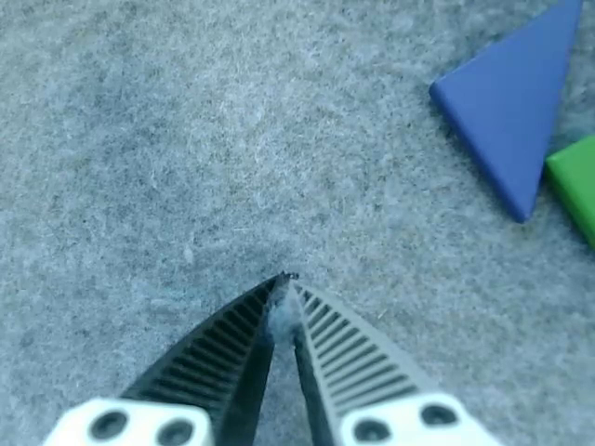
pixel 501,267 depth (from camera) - 4.6 inches.
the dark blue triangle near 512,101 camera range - 4.4 inches.
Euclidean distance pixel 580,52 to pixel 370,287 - 3.5 inches.
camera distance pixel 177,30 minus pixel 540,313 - 1.3 inches.
